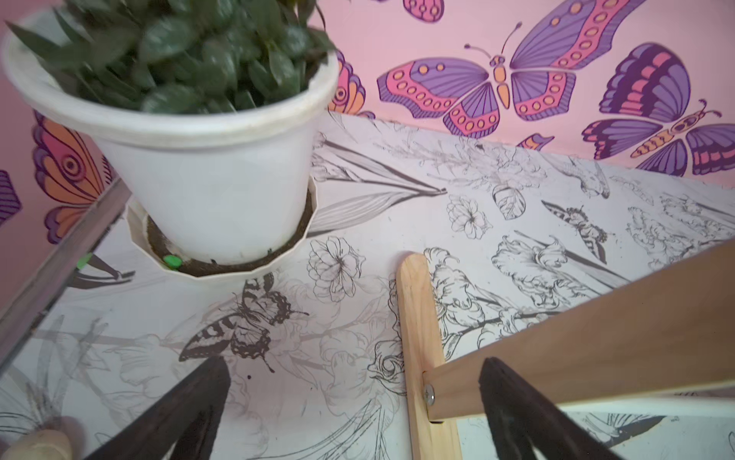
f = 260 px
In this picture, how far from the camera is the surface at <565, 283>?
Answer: 27.9 cm
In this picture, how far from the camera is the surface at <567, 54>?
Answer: 36.5 cm
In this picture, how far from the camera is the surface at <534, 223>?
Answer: 32.7 cm
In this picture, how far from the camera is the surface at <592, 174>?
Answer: 42.2 cm
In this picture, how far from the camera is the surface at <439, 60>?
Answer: 37.6 cm
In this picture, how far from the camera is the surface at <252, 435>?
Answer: 16.4 cm
